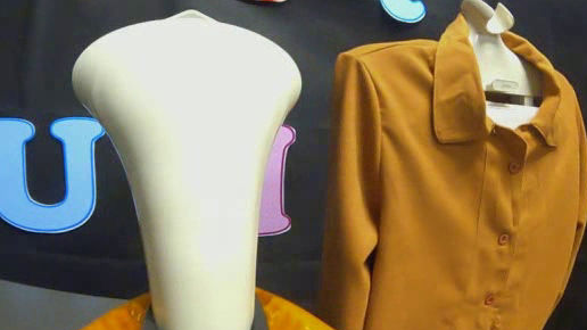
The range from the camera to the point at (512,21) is 403 mm.
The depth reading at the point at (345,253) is 371 mm.
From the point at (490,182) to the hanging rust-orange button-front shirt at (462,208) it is 53 mm.
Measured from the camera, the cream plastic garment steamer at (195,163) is 110 mm away.
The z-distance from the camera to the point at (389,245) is 375 mm.
